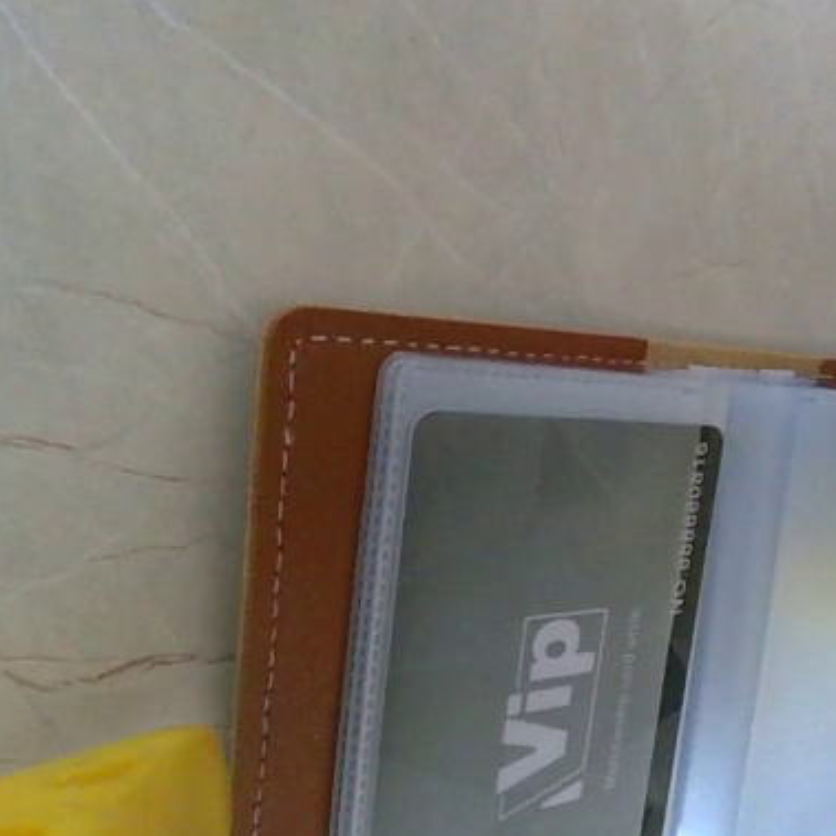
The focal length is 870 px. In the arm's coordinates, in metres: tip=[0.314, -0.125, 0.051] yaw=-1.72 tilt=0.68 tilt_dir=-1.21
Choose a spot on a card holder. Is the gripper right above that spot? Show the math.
Card holder: pixel (312, 573)
Going straight down, the gripper lands at: (430, 695)
Gap right in the picture: about -0.014 m
Gap up in the picture: about 0.018 m
Picture right, in the arm's axes = (cos(yaw), sin(yaw)) = (cos(-1.72), sin(-1.72)) = (-0.149, -0.989)
Picture up, in the arm's axes = (-sin(yaw), cos(yaw)) = (0.989, -0.149)
Move = gap right * picture right + gap up * picture up = -0.014 * (-0.149, -0.989) + 0.018 * (0.989, -0.149) = (0.020, 0.011) m
Goal = tip + move = (0.314, -0.125) + (0.020, 0.011) = (0.334, -0.114) m
Length of the move = sqrt(0.020^2 + 0.011^2) = 0.023 m
Lined up (within 0.02 m)? 0.023 >= 0.02, so no
